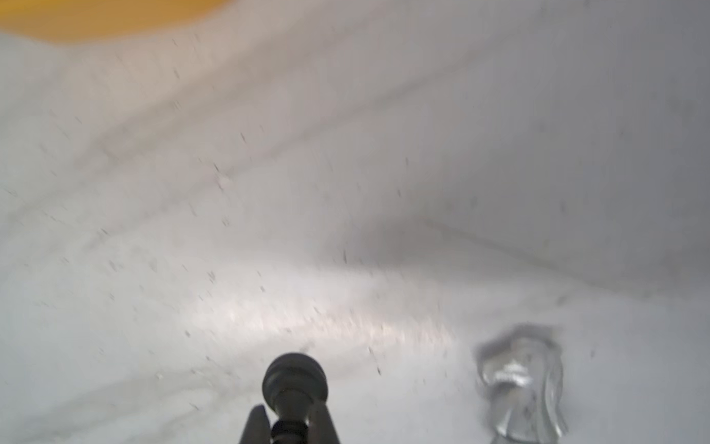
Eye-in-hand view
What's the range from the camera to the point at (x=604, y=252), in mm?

Around 157 millimetres.

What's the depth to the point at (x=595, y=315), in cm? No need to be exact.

It's about 16 centimetres away.

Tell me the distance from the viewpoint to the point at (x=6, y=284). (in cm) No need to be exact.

The camera is 18 centimetres from the point at (x=6, y=284).

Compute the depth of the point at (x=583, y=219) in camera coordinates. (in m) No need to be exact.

The camera is 0.16 metres from the point at (x=583, y=219).

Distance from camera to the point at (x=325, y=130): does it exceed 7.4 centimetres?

Yep

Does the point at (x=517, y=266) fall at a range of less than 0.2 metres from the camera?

Yep

